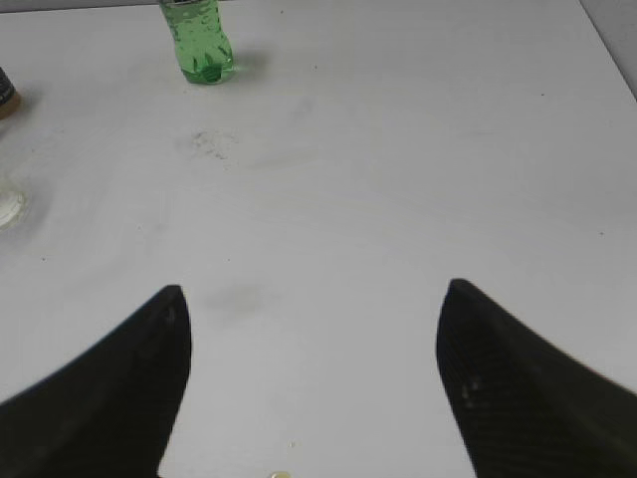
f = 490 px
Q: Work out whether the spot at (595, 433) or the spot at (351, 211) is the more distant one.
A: the spot at (351, 211)
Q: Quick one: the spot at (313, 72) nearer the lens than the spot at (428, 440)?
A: no
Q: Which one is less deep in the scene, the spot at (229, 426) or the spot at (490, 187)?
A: the spot at (229, 426)
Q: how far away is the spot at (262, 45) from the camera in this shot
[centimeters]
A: about 57.6 cm
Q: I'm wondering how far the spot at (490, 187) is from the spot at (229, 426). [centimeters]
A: about 28.5 cm
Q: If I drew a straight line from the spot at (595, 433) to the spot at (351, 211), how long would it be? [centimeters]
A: about 36.0 cm
